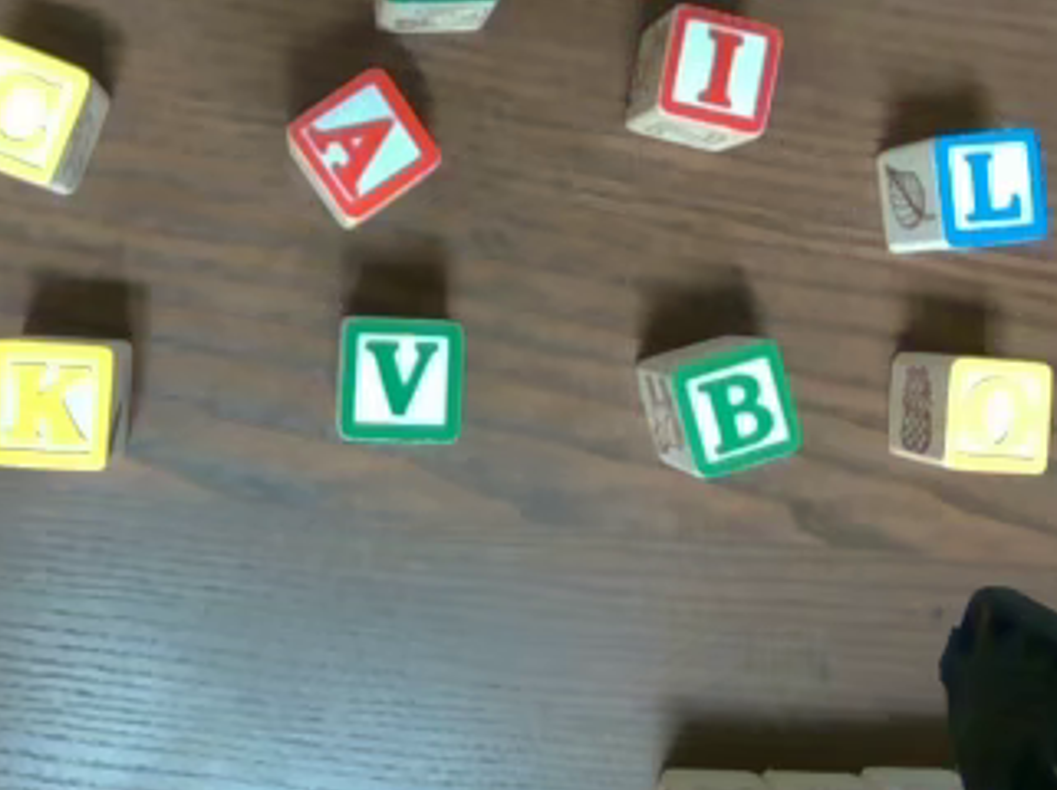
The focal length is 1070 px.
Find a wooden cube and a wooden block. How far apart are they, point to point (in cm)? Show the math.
Wooden cube: at (24, 120), depth ≈ 25.8 cm
Wooden block: at (367, 153), depth ≈ 26.7 cm
Difference in the image plane ≈ 8.3 cm
Depth difference = 26.7 - 25.8 = 0.9 cm
Straight-line distance = √(difference in the image plane² + depth difference²) = √(8.3² + 0.9²) = 8.3 cm
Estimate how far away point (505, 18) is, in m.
0.30
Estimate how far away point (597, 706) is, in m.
0.30
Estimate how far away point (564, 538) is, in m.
0.30
